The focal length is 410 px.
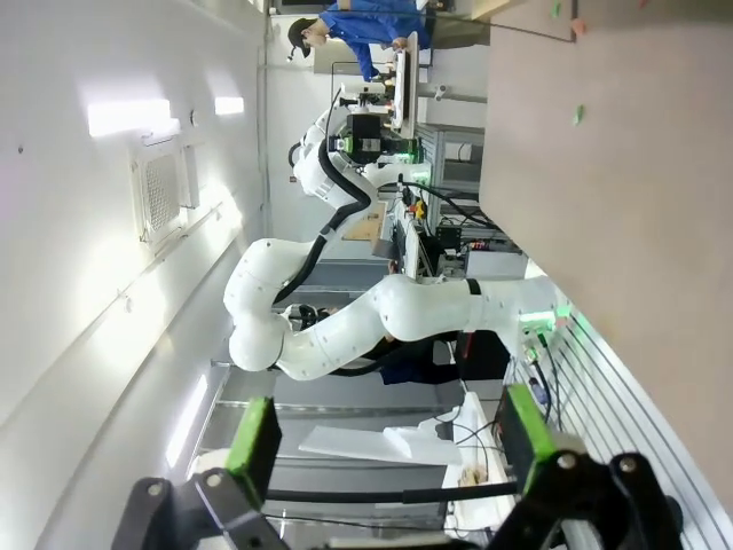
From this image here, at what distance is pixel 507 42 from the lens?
0.73 m

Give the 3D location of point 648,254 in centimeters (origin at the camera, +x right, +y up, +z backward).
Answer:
(30.8, 3.1, -37.6)

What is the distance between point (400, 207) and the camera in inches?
118.01

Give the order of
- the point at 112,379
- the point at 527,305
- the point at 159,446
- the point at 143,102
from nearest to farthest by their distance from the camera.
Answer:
the point at 527,305 → the point at 112,379 → the point at 143,102 → the point at 159,446

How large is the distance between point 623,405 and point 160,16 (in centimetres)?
346.0

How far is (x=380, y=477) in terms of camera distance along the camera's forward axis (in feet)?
10.83

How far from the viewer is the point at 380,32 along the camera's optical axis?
2.04 m

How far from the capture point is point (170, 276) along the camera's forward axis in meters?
2.96

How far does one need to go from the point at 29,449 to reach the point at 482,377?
2482mm

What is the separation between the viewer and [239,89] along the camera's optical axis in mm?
4513

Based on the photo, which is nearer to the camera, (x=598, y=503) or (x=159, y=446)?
(x=598, y=503)

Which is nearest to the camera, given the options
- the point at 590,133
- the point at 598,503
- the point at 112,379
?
the point at 598,503

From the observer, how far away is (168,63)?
2.64 meters

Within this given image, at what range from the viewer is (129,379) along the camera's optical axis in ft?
7.55

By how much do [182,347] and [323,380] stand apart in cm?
147.6

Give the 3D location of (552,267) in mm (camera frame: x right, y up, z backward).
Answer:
(299, 25, -615)

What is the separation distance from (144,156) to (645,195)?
291.3 cm

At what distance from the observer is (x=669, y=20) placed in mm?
276

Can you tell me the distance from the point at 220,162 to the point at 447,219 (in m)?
2.83

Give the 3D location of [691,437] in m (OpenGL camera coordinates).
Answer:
(0.310, -0.147, -0.286)

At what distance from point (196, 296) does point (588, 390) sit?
11.464 feet

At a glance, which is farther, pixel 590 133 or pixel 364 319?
pixel 364 319

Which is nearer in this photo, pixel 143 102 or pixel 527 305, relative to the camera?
pixel 527 305
